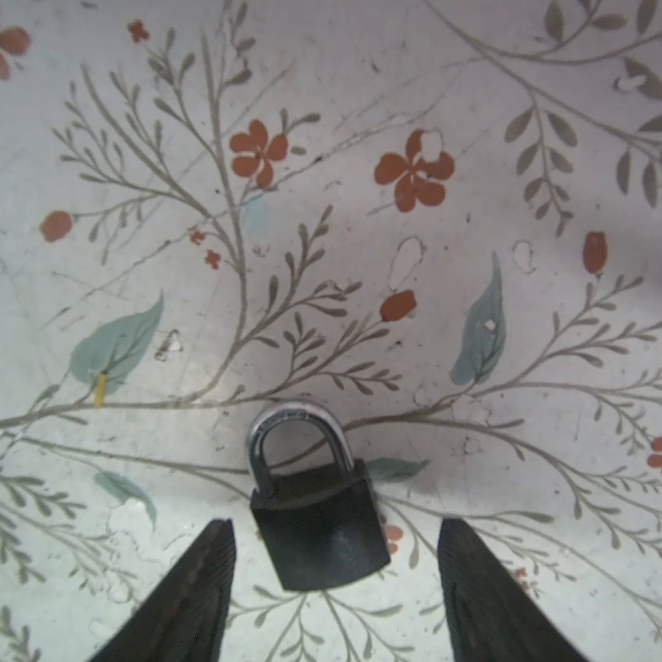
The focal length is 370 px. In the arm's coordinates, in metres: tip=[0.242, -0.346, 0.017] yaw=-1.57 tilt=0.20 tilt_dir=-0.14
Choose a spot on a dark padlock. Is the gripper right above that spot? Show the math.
Dark padlock: at (336, 557)
Going straight down, the gripper lands at: (333, 531)
Offset right in the image ≈ 0.001 m
Offset up in the image ≈ -0.008 m
Image right, in the arm's axes = (cos(yaw), sin(yaw)) = (cos(-1.57), sin(-1.57)) = (0.001, -1.000)
Image up, in the arm's axes = (-sin(yaw), cos(yaw)) = (1.000, 0.001)
Move = offset right · image right + offset up · image up = 0.001 · (0.001, -1.000) + (-0.008) · (1.000, 0.001) = (-0.008, -0.001) m
New position = tip + move = (0.242, -0.346) + (-0.008, -0.001) = (0.234, -0.347) m
Distance to move = √((-0.008)² + (-0.001)²) = 0.008 m
Lined up (within 0.02 m)? 0.008 < 0.02, so yes
